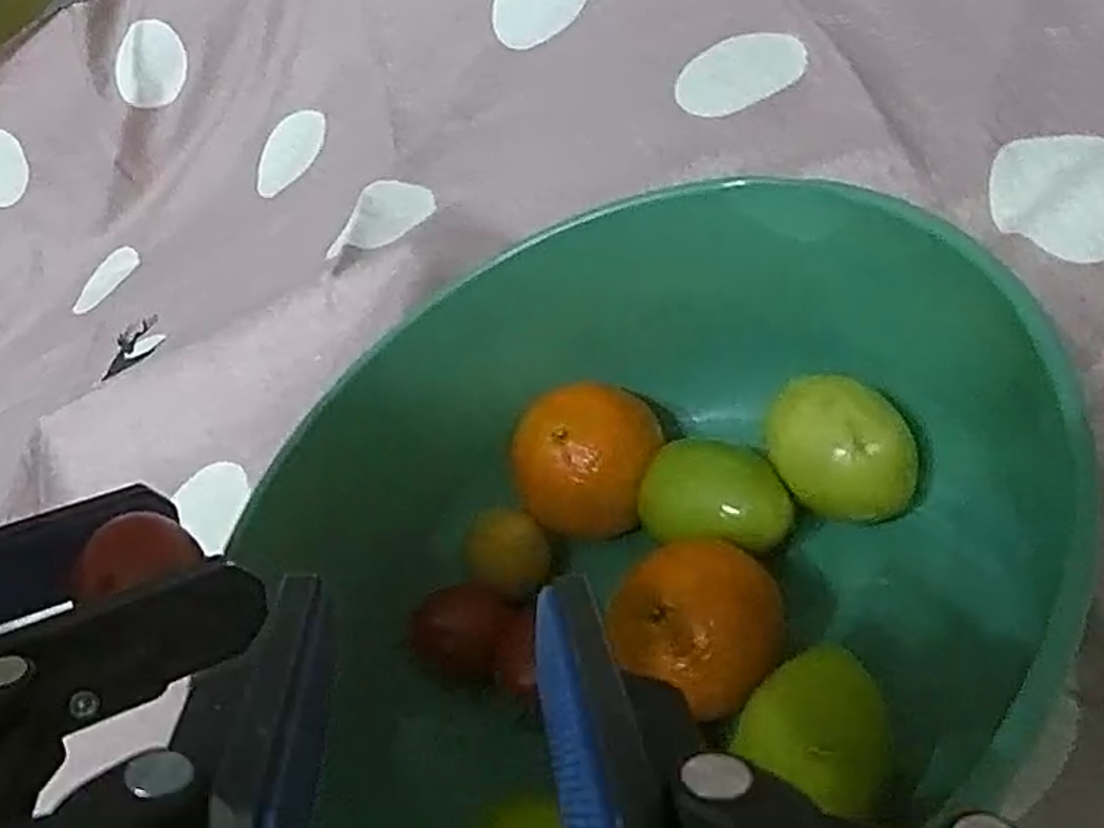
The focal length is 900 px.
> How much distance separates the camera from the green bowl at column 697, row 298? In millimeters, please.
244 millimeters.
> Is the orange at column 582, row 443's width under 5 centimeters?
yes
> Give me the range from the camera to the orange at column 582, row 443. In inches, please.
Its depth is about 9.7 inches.
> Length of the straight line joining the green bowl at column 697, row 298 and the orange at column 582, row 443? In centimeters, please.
5.2 centimeters or so.
